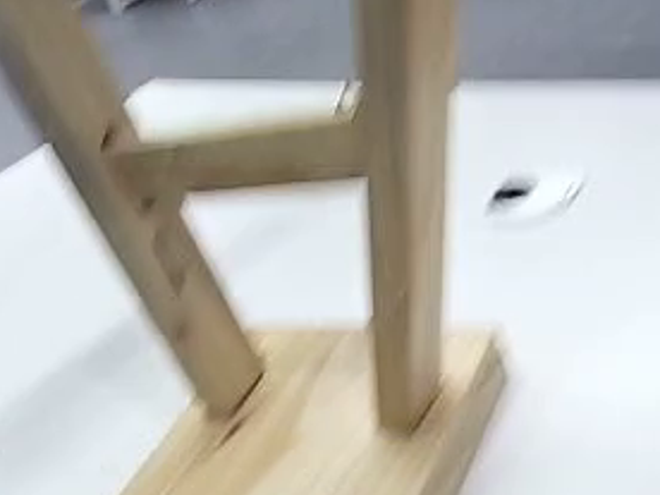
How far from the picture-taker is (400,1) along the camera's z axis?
201 mm

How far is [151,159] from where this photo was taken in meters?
0.276

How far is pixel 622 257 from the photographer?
0.384 m

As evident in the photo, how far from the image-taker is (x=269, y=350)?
36.9 cm

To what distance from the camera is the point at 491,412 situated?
316 millimetres

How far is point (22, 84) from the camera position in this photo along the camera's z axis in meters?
0.267

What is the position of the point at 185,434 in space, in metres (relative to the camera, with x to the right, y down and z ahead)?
(-0.069, 0.087, 0.332)

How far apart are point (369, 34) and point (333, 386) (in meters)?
0.166

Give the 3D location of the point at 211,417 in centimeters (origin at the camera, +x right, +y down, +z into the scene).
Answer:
(-5.6, 7.9, 33.4)

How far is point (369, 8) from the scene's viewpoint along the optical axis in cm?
20.5

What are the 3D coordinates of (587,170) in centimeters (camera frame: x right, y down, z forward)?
(15.7, -4.4, 47.0)

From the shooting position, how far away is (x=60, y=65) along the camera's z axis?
0.872 ft

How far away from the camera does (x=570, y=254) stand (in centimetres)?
40.2

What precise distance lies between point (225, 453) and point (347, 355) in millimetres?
75
